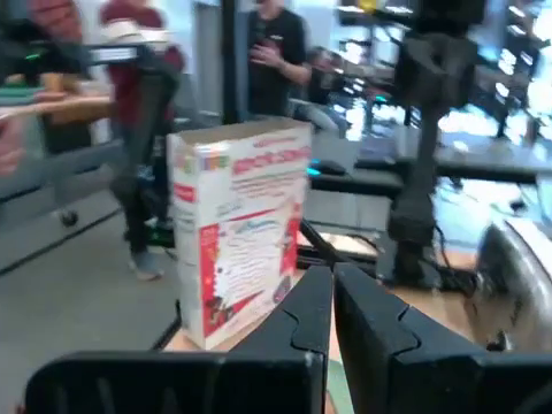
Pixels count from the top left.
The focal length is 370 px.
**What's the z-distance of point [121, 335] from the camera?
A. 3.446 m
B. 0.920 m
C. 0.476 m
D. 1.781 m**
D. 1.781 m

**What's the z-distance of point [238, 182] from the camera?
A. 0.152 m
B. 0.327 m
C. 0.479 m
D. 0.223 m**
C. 0.479 m

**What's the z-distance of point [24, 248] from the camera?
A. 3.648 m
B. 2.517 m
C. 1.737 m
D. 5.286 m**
B. 2.517 m

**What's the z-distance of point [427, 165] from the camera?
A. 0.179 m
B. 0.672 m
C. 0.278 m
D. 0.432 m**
B. 0.672 m

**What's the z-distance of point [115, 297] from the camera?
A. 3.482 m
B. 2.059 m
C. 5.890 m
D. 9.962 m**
B. 2.059 m

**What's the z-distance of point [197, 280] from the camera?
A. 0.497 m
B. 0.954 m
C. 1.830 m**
A. 0.497 m

